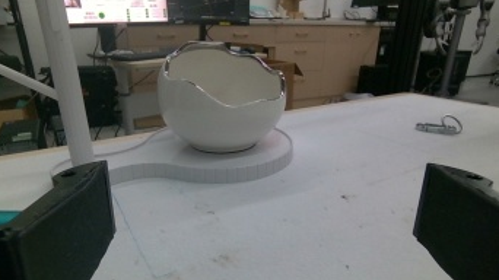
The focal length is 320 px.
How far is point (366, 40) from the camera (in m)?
3.34
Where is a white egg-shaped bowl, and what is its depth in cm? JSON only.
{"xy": [219, 88], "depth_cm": 37.4}
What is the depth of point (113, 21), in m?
1.55
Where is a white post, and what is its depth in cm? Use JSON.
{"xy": [45, 3], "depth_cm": 23.6}
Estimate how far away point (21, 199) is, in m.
0.27
